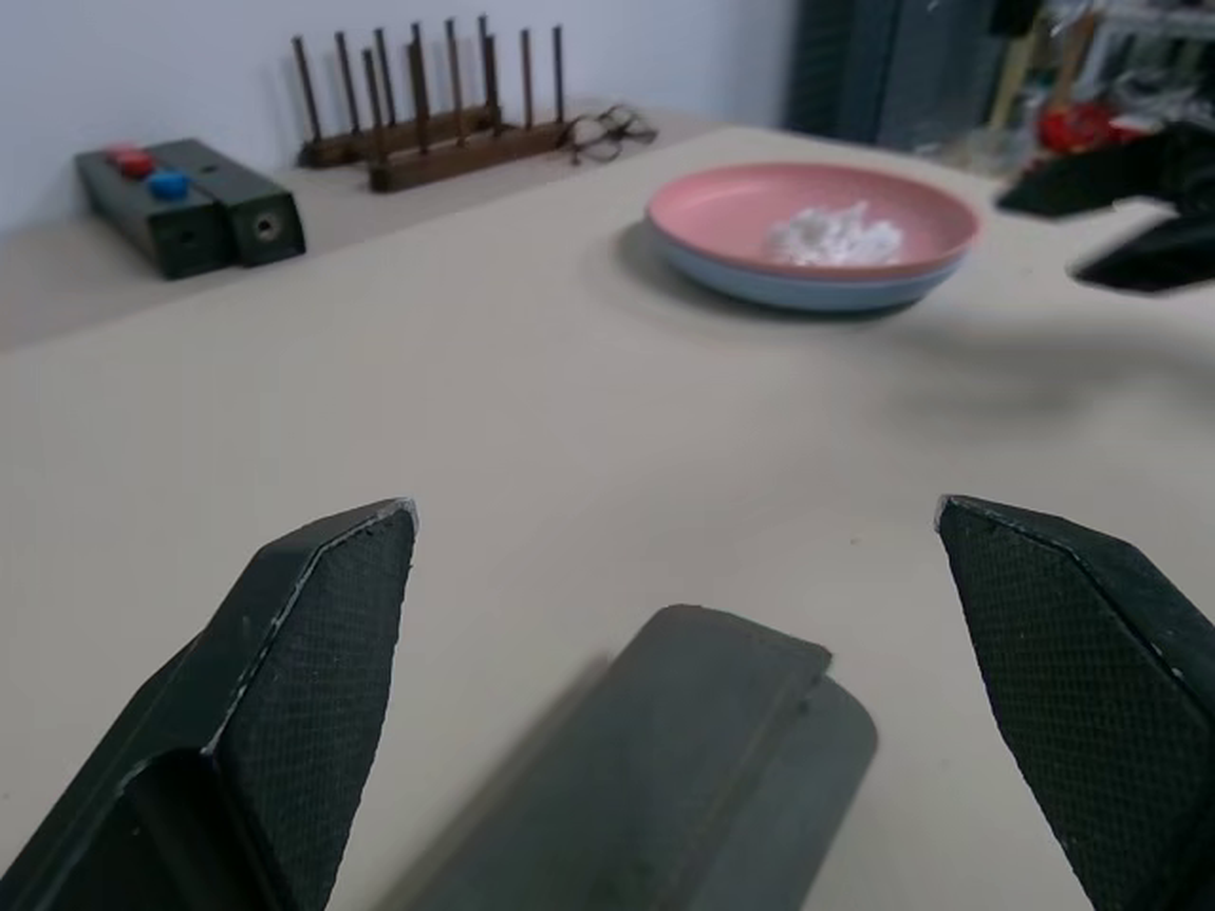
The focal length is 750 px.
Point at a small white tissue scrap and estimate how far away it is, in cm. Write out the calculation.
Pixel: (821, 236)
Edge pixels: (771, 233), (902, 233)
Span in the image = 902 − 771 = 131 px
True span ≈ 7.7 cm
Depth = focal length × true span ÷ span in the image = 750 × 7.7 ÷ 131 = 44.1 cm
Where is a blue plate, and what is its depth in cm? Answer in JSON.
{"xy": [811, 295], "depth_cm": 39.0}
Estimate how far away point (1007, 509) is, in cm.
9.3
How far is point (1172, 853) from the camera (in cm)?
6.1
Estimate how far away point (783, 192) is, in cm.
52.5
